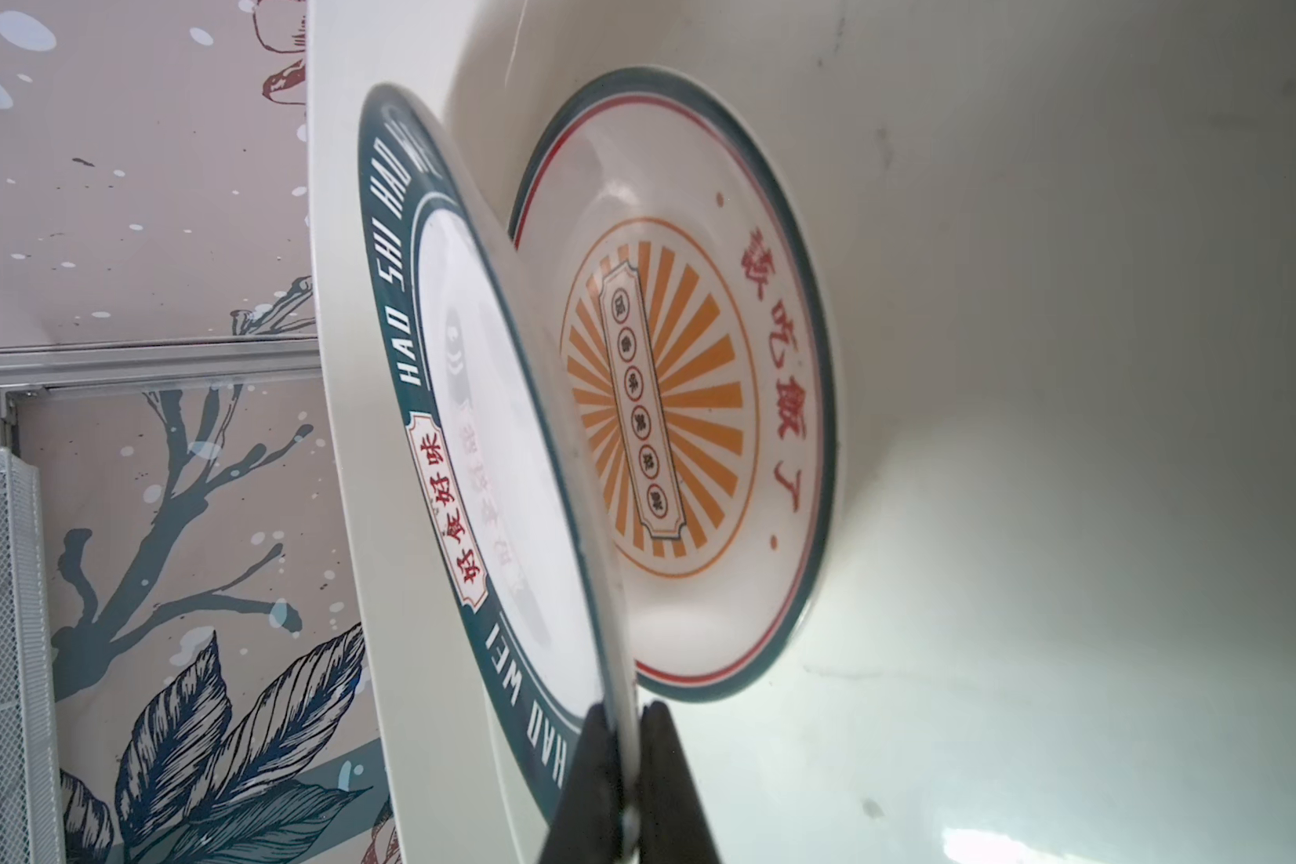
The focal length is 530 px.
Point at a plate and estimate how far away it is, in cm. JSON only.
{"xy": [654, 226], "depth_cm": 15.7}
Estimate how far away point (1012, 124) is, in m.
0.09
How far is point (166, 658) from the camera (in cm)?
56.7
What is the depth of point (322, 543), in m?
0.67
